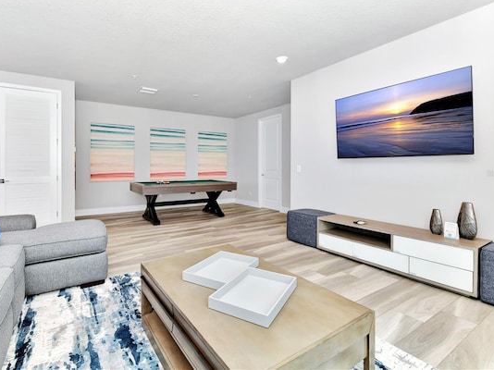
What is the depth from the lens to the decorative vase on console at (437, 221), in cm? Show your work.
Edges: (436, 208), (436, 234)
True size across the view ≈ 25.7 cm
Apparent size = 234 − 208 = 26 px
Focal length ≈ 250 px
Depth = focal length × true size / apparent size = 250 × 25.7 / 26 = 247.1 cm
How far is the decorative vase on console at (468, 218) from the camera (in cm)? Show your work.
Edges: (463, 201), (469, 240)
True size across the view ≈ 35.2 cm
Apparent size = √((469 − 463)² + (240 − 201)²) = 39 px
Depth = focal length × true size / apparent size = 250 × 35.2 / 39 = 225.6 cm
